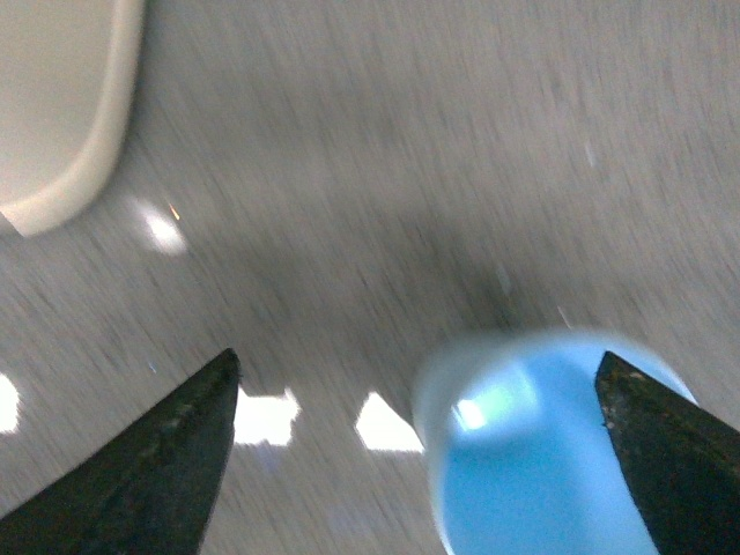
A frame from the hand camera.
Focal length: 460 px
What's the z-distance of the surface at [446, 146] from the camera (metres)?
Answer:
0.211 m
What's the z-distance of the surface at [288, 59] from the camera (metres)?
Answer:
0.206 m
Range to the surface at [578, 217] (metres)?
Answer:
0.214 m
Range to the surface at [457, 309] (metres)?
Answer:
0.206 m
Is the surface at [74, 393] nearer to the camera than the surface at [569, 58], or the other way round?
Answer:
the surface at [74, 393]
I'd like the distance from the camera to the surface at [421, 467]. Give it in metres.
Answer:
0.202 m
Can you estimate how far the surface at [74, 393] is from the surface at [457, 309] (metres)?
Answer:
0.166 m
